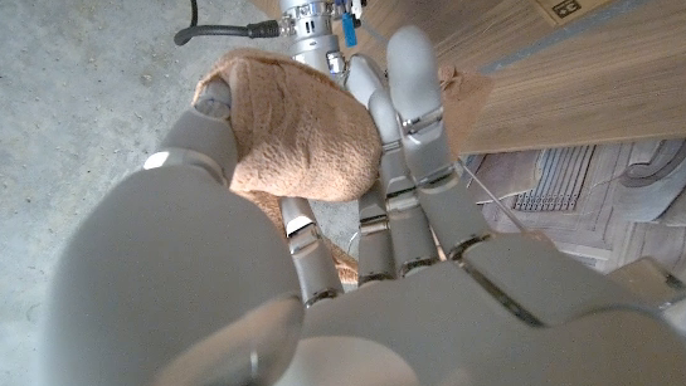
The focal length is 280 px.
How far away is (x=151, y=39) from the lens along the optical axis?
67.1 centimetres

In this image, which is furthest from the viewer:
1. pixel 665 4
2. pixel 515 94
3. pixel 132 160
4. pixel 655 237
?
pixel 132 160

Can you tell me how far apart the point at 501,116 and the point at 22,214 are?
1.077m

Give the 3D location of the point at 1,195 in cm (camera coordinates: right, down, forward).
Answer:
(-74.2, 0.6, 58.6)

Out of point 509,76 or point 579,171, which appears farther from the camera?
point 579,171

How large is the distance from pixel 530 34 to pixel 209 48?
67.7 centimetres

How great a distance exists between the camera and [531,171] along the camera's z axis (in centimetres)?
68.9

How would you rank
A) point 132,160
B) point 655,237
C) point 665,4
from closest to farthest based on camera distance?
point 665,4, point 655,237, point 132,160

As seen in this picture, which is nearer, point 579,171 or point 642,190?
point 642,190

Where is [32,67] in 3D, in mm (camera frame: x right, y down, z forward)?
(-671, -247, 600)

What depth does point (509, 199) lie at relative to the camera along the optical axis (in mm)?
711

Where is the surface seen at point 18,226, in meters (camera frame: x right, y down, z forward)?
(-0.724, 0.071, 0.597)

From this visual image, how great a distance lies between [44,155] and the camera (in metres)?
0.609

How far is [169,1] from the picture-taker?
0.680m

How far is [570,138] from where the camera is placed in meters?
0.587

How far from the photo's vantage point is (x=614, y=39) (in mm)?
388

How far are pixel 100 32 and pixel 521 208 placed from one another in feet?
3.398

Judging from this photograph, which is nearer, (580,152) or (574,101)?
(574,101)

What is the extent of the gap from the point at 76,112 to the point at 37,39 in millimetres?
147

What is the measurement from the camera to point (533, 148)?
686 millimetres

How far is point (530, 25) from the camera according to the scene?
42.7 cm

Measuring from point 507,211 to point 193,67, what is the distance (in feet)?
2.732

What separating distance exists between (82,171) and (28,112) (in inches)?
5.69
